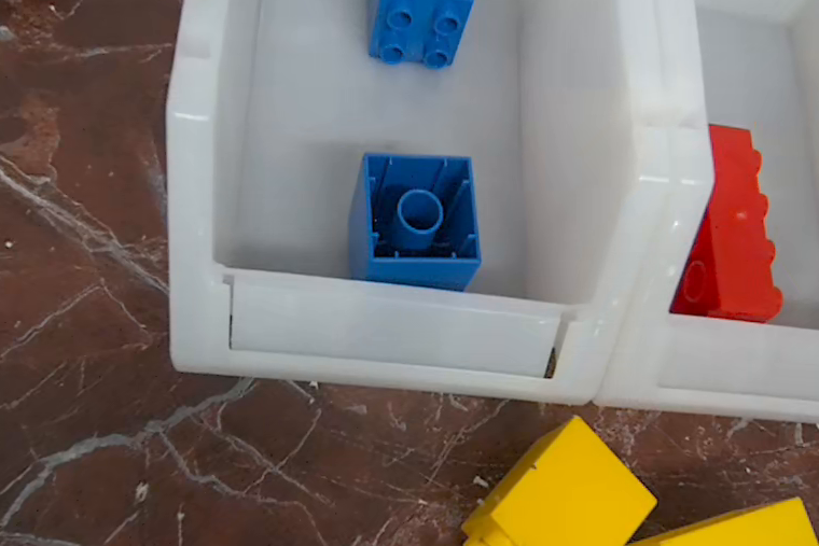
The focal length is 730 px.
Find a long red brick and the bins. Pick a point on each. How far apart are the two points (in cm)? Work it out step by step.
Long red brick: at (731, 228), depth ≈ 23.4 cm
Bins: at (397, 341), depth ≈ 19.9 cm
Offset across the image ≈ 11.2 cm
Depth offset = 23.4 − 19.9 = 3.5 cm
Total distance = √(offset across the image² + depth offset²) = √(11.2² + 3.5²) = 11.7 cm
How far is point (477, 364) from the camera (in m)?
0.204
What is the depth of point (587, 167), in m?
0.208
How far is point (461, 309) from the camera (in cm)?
19.8
